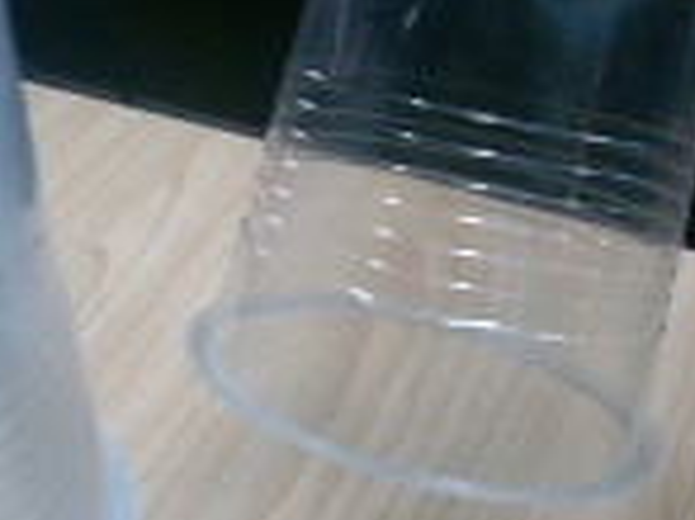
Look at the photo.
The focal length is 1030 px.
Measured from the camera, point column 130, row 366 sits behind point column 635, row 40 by 8.3 inches.
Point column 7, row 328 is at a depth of 5.0 inches.
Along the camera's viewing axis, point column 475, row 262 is 4.7 inches out.
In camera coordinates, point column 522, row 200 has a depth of 4.7 inches.
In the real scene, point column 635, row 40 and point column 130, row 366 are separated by 9.5 inches, point to point.
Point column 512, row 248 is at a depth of 4.7 inches.
